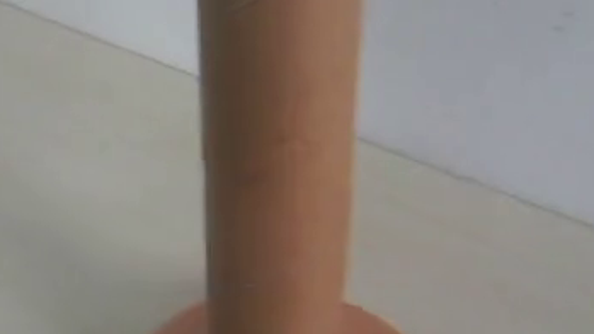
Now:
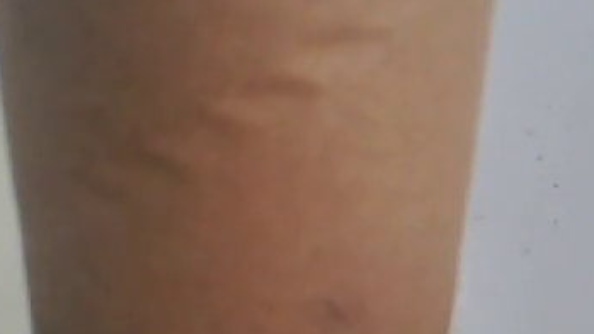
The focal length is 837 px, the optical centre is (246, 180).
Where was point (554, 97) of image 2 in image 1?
out of view
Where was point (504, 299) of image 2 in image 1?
[375, 86]
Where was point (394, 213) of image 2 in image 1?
out of view
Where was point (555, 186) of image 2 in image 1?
out of view
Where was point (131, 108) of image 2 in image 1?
out of view
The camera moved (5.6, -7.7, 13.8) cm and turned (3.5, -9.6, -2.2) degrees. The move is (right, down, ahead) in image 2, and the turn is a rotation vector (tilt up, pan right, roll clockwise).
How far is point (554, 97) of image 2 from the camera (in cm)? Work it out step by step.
Same point in image 1: out of view, so can't triangulate
Depth ≈ 32.7 cm
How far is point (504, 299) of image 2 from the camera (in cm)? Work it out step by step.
Same point in image 1: (375, 86)
Lens distortion: small
With the camera's turn undone = (375, 86) rotated by (-3.5, 9.6, 2.2) degrees = (526, 143)
Parallax in y = 143 − 299 = -156 px
Pixels from centre = 143 − 180 = -37 px
Depth = (focal length × move down − pixels from centre × move ahead) ÷ parallax = (837 × (-7.7) − (-37) × 13.8) ÷ (-156) = (-6444.9 − (-510.6)) ÷ (-156) = -5934.3 ÷ (-156) = 38.0 cm
